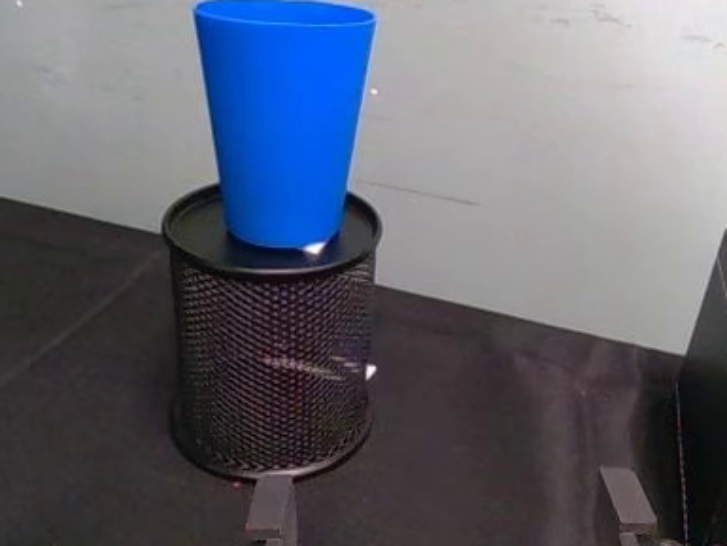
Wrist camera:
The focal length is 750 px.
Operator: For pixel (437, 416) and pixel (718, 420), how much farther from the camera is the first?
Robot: 8.2 centimeters
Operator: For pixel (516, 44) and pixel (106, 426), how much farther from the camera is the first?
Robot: 28.7 centimeters
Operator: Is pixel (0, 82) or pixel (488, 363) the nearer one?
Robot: Pixel (488, 363)
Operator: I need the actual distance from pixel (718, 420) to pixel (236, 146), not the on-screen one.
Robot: 19.6 centimeters
